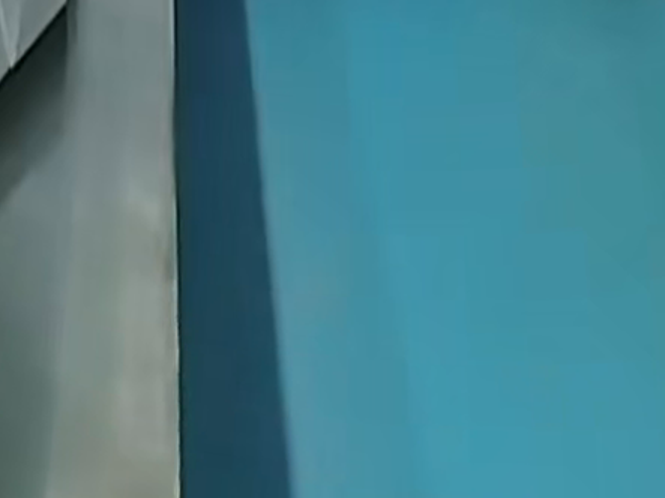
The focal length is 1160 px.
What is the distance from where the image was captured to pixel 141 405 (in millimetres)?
387

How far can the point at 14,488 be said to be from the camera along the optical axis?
0.35 metres

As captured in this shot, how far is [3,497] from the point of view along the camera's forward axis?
352 millimetres

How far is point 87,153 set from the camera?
51.5 centimetres

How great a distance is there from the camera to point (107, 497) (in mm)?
358

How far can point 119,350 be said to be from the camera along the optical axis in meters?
0.41

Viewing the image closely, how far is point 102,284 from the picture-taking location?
440mm

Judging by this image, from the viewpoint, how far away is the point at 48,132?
517mm
